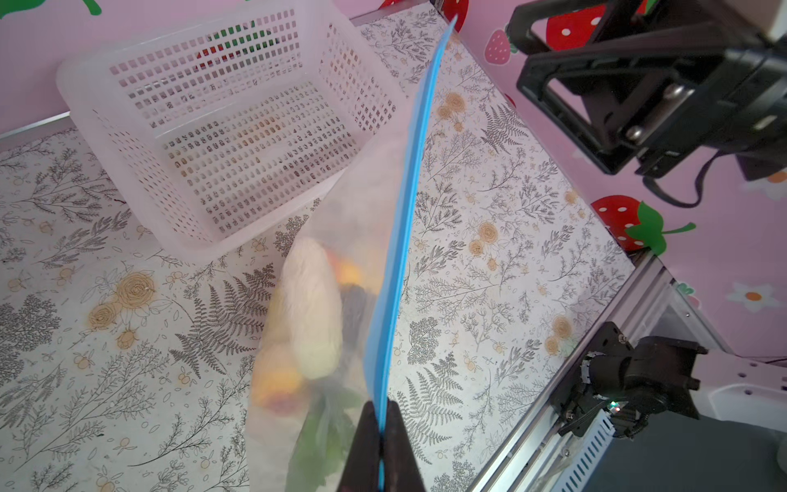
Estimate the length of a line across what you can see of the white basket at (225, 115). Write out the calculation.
True span ≈ 35.8 cm
Opposite edges: (112, 179), (354, 27)
Span in the image = √((354 - 112)² + (179 - 27)²) = 286 px
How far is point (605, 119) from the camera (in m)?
0.183
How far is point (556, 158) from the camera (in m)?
0.636
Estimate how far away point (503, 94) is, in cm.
60.9
